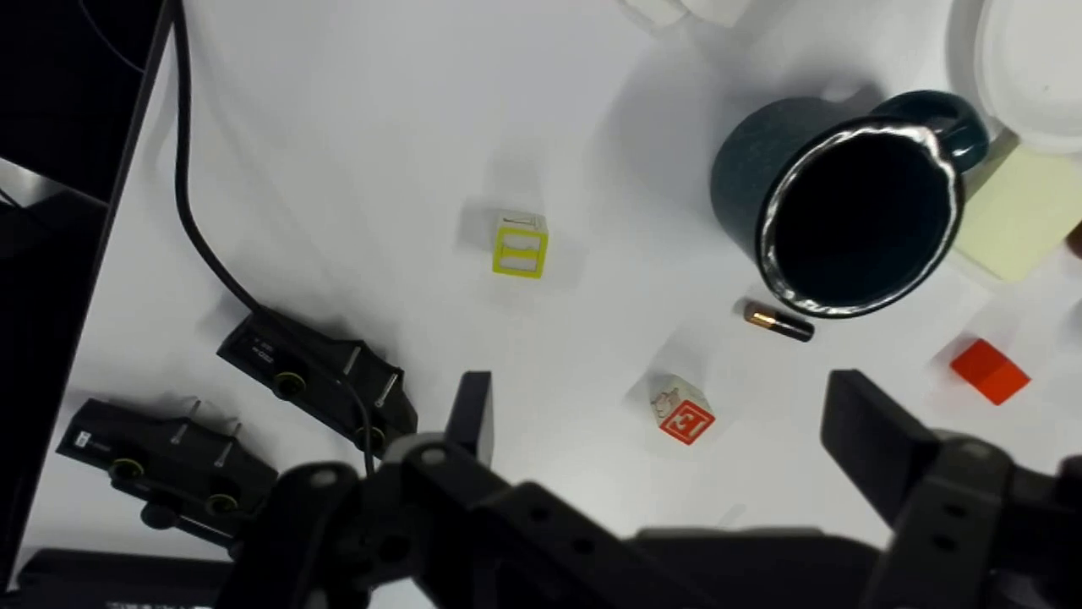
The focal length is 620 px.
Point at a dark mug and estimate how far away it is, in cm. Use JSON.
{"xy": [845, 212], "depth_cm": 35.8}
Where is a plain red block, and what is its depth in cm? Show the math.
Position in the image: (989, 373)
Edge pixels: (976, 389), (1003, 355)
Span in the image = sqrt((1003 - 976)^2 + (389 - 355)^2) = 43 px
Real span: about 3.0 cm
Distance from the camera = focal length * real span / span in the image = 620 * 3.0 / 43 = 43.3 cm
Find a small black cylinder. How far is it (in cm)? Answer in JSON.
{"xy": [778, 321], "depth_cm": 41.6}
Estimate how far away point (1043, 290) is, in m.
0.435
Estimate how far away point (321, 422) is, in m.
0.414
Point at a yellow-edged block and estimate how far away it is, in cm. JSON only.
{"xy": [520, 246], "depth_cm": 37.4}
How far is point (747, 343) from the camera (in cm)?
43.8
